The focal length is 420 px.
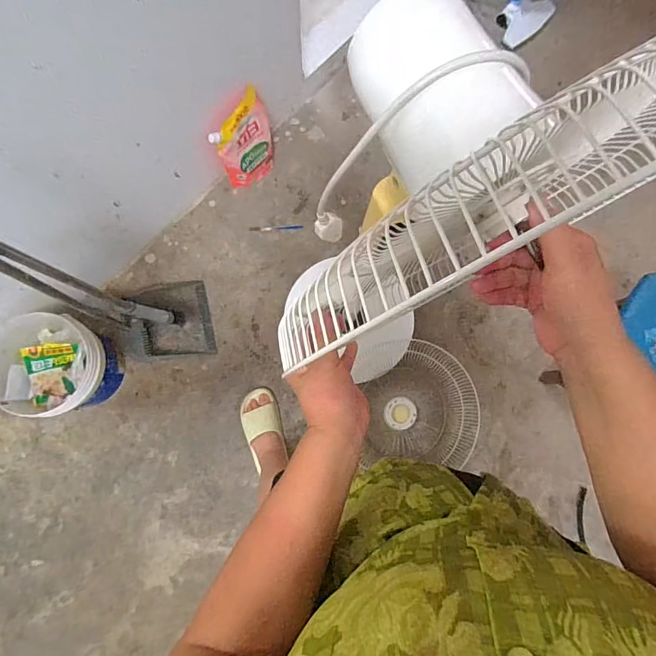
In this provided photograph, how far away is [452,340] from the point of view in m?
1.28

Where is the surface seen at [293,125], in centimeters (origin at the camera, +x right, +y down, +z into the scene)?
(-11.1, -64.8, 134.4)

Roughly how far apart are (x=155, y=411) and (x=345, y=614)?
1095 mm

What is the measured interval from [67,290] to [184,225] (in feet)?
1.80

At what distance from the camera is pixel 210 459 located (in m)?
1.19

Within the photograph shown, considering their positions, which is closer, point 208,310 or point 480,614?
point 480,614

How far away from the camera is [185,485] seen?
3.830 feet

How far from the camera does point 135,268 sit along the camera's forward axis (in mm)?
1246

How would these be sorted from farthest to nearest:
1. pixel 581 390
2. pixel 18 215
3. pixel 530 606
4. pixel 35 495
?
pixel 35 495, pixel 18 215, pixel 581 390, pixel 530 606

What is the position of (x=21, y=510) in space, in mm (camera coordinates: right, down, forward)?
(-825, 494, 1139)

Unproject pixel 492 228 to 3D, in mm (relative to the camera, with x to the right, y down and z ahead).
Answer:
(136, -82, 339)

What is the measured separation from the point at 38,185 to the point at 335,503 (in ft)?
3.10

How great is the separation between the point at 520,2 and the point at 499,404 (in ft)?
4.39

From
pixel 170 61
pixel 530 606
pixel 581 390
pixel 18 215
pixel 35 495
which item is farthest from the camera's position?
pixel 35 495

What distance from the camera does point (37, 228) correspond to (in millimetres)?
955

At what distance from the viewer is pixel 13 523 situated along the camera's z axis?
3.712ft

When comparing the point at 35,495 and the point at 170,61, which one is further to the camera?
the point at 35,495

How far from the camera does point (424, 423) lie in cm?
120.9

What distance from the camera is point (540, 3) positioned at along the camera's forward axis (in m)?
1.45

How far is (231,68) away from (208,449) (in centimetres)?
103.7

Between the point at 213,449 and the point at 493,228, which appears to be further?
the point at 213,449

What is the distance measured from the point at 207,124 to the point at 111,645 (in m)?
1.42

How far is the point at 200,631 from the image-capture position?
0.980 ft
